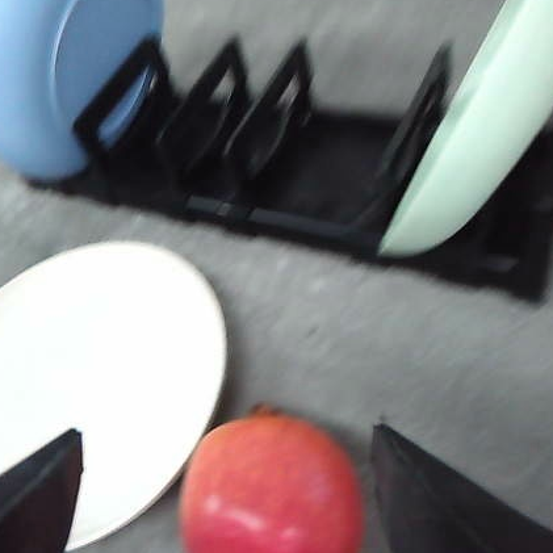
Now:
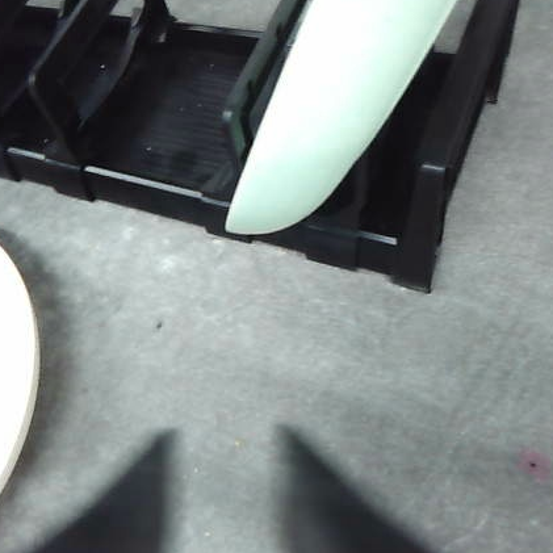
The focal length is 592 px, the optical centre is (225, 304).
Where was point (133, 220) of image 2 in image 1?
[287, 251]
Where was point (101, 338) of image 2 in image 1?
[266, 340]
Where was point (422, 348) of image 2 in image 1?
[538, 349]
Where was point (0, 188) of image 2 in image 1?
[178, 229]
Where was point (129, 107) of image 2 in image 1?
[282, 167]
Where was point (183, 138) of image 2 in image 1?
[326, 191]
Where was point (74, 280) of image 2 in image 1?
[239, 298]
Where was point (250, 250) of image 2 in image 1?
[388, 273]
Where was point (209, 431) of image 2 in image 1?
[359, 410]
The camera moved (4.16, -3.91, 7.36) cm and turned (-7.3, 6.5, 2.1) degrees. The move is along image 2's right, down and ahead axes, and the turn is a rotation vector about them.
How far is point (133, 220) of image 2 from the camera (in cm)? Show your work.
Same point in image 1: (287, 251)
Lens distortion: small
With the camera's turn undone = (287, 251) rotated by (7.3, -6.5, -2.1) degrees = (217, 173)
Disparity in x = 217 - 133 = 84 px
Pixels from centre = 217 - 225 = -8 px
Depth = (focal length * move right - pixels from centre * move ahead) / disparity = (592 * 4.16 - (-8) * 7.36) / 84 = (2462.72 - (-58.88)) / 84 = 2521.6 / 84 = 30.0 cm
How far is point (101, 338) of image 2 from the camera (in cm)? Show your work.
Same point in image 1: (266, 340)
Lens distortion: small
With the camera's turn undone = (266, 340) rotated by (7.3, -6.5, -2.1) degrees = (199, 264)
Disparity in x = 199 - 101 = 98 px
Pixels from centre = 199 - 225 = -26 px
Depth = (focal length * move right - pixels from centre * move ahead) / disparity = (592 * 4.16 - (-26) * 7.36) / 98 = (2462.72 - (-191.36)) / 98 = 2654.08 / 98 = 27.1 cm
